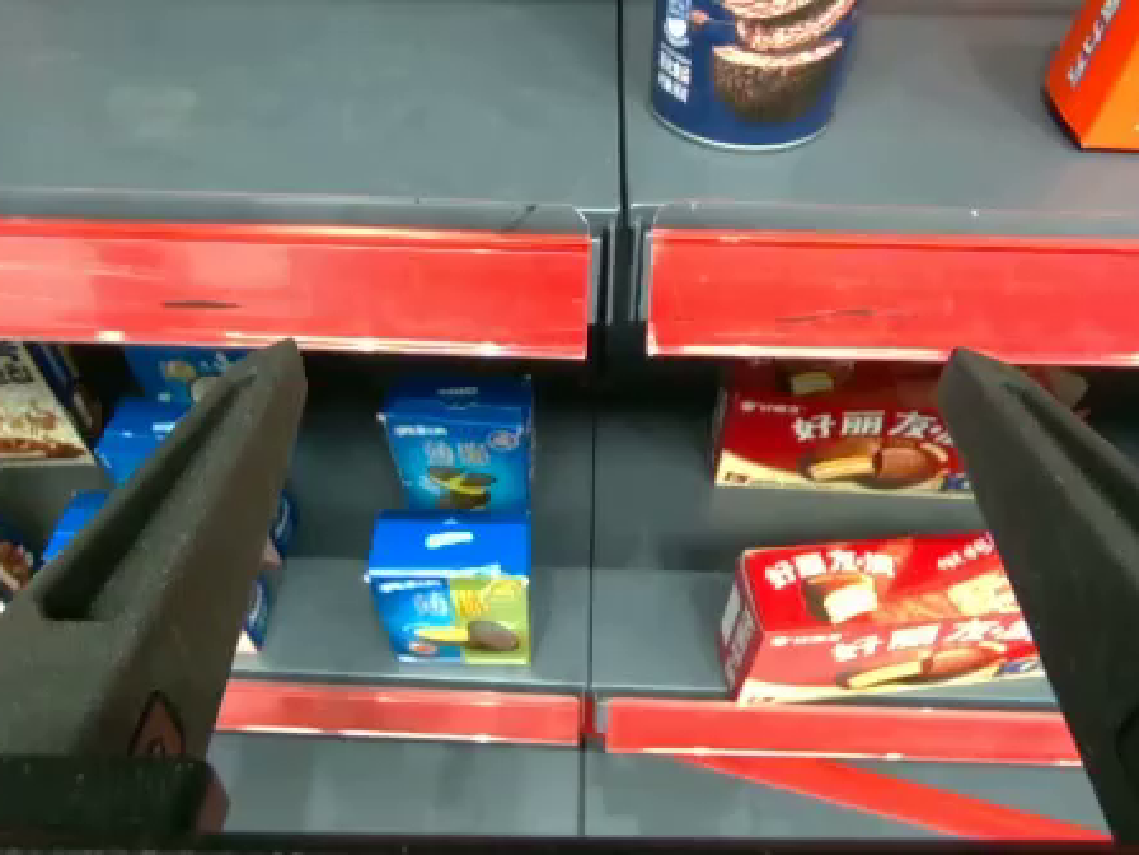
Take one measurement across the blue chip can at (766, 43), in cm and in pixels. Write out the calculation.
Physical span: about 5.9 cm
Opposite edges: (657, 43), (847, 43)
Span in pixels = 847 - 657 = 190 px
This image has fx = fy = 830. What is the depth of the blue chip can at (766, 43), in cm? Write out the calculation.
Distance = focal length * physical span / span in pixels = 830 * 5.9 / 190 = 25.8 cm
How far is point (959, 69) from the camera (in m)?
0.31
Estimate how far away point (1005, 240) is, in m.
0.25
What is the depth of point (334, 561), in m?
0.59
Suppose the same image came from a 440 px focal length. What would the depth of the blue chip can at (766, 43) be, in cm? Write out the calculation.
Distance = focal length * physical span / span in pixels = 440 * 5.9 / 190 = 13.7 cm
